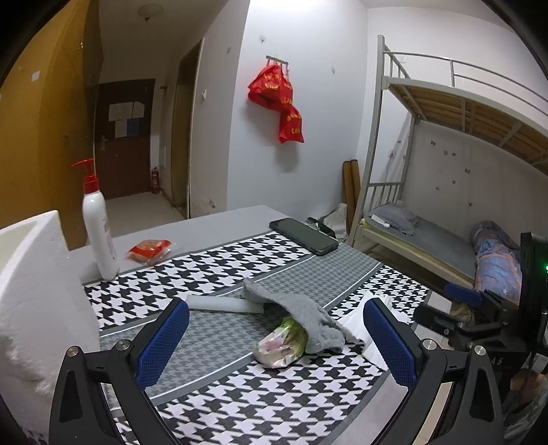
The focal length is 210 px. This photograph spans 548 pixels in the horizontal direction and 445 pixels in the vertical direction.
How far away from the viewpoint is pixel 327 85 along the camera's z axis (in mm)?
1488

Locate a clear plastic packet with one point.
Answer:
(279, 345)

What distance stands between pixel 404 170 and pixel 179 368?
231.4 centimetres

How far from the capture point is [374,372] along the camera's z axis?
190mm

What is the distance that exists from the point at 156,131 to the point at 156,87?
834 mm

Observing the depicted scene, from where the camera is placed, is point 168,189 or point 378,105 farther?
point 168,189

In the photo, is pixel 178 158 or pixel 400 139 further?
pixel 178 158

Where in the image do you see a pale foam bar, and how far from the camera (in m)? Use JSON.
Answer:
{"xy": [223, 304], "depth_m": 0.264}

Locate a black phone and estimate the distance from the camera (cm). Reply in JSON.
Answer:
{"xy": [302, 236], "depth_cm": 46.7}

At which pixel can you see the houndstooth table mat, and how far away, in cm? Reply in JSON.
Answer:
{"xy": [220, 266], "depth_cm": 35.4}

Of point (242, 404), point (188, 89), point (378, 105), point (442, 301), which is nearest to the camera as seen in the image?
point (242, 404)

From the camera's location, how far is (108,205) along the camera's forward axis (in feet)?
8.30

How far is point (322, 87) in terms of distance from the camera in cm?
147.0

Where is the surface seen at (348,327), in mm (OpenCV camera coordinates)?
(88, 108, 229)

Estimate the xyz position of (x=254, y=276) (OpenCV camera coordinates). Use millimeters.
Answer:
(-34, 63, 343)

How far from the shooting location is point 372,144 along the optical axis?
3.737 ft

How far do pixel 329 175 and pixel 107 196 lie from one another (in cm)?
347.9

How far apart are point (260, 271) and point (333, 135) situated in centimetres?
189.0

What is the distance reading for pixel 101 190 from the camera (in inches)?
101.62

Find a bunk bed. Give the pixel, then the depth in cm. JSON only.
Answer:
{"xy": [442, 241], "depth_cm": 127.9}

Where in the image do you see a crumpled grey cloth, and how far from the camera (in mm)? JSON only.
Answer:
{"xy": [295, 311], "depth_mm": 211}

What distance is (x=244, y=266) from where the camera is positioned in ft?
1.19

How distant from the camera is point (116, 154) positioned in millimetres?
2540
